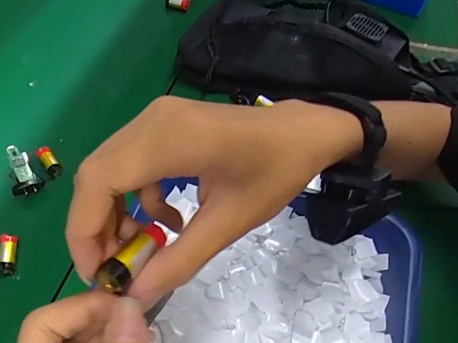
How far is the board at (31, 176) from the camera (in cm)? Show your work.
Edge pixels: (9, 172), (62, 172)
True size: about 5.7 cm
Size in the image = 62 - 9 = 53 px
Focal length: about 380 px
Depth = focal length * true size / size in the image = 380 * 5.7 / 53 = 40.9 cm
